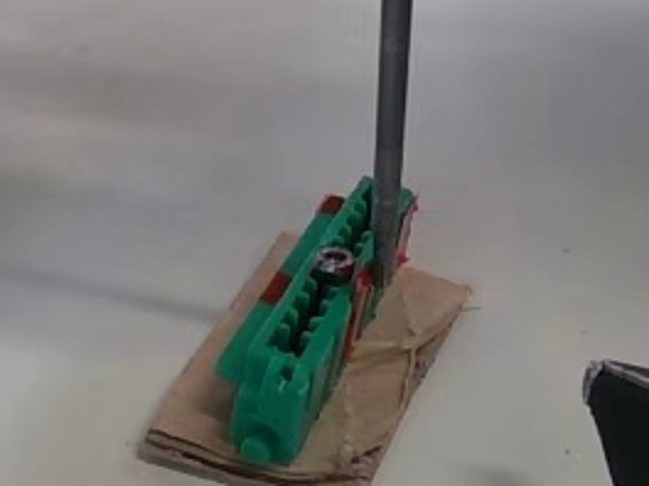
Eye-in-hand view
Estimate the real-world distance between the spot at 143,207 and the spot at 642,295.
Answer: I'd say 7.9cm.
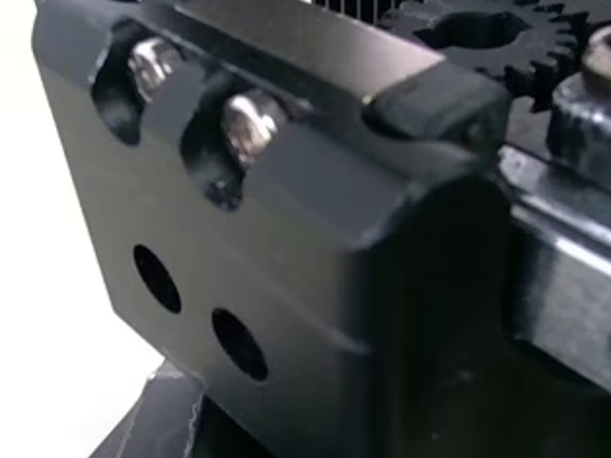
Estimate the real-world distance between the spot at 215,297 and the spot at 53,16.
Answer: I'd say 2.7cm.
